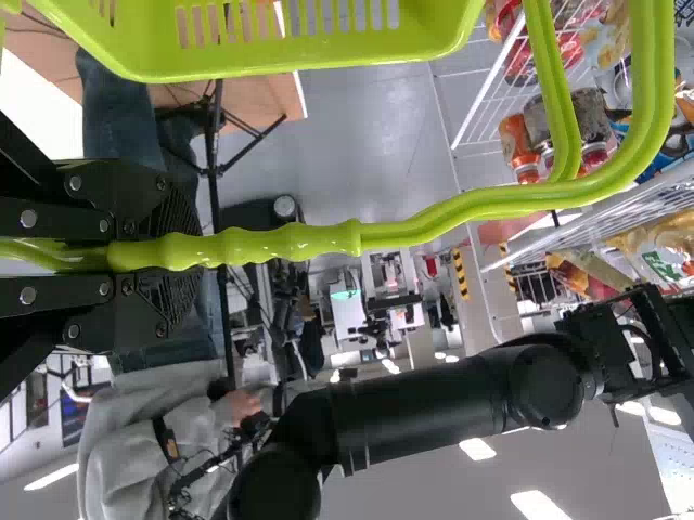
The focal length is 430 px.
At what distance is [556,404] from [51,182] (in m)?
0.393

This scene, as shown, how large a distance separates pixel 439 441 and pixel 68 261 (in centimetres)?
33.0

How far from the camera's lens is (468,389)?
37.7 centimetres

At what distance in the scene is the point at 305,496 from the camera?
33.6 centimetres

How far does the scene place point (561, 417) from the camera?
14.45 inches

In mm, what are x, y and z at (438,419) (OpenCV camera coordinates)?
(80, 142, 368)

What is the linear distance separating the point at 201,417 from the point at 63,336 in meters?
1.069

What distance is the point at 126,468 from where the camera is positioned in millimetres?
1017

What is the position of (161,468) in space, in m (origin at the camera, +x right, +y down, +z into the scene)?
(-0.458, 0.527, 1.044)

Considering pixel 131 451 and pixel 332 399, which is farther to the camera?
pixel 131 451

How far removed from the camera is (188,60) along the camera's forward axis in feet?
1.090

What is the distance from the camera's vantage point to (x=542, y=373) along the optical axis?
374mm

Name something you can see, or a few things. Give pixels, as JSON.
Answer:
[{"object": "green basket", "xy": [325, 63]}]

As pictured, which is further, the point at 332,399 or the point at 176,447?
the point at 176,447

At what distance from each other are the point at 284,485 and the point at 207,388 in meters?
0.973

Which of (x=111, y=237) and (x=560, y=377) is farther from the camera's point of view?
(x=560, y=377)

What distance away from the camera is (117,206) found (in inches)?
6.27

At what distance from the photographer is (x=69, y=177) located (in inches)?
5.58
